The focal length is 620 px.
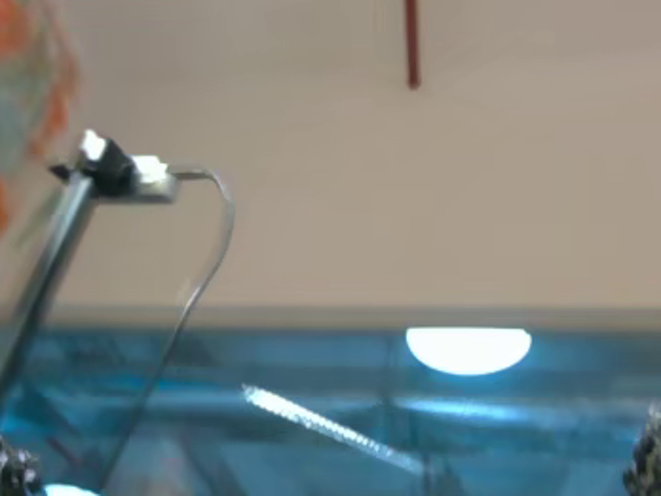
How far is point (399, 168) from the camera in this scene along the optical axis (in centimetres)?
159.6

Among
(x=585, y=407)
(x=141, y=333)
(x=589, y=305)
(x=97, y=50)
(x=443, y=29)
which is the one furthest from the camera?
(x=97, y=50)

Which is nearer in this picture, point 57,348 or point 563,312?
point 563,312

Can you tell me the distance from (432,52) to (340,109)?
29.9 cm

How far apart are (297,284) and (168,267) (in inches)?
13.56

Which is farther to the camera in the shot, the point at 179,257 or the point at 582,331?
the point at 179,257

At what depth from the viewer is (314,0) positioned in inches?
71.86

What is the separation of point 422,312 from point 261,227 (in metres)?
0.47

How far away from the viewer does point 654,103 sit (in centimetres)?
156.0

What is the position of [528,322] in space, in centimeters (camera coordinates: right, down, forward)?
(44.5, 16.7, 140.5)

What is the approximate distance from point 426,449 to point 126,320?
784 millimetres

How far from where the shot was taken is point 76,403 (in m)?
1.44

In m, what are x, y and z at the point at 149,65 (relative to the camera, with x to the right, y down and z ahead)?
(-0.548, -0.550, 1.838)

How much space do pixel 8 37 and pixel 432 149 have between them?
45.76 inches

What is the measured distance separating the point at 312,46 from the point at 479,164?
600mm

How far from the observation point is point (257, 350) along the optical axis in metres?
1.46

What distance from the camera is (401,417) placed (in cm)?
133.9

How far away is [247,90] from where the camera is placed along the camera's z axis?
5.768ft

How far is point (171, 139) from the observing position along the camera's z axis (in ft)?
5.69

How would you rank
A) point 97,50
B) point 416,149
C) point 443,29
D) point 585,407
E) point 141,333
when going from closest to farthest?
point 585,407 → point 141,333 → point 416,149 → point 443,29 → point 97,50

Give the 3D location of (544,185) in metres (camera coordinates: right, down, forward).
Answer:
(0.520, -0.153, 1.524)

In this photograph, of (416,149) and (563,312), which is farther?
(416,149)

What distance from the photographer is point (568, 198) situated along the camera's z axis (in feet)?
4.93
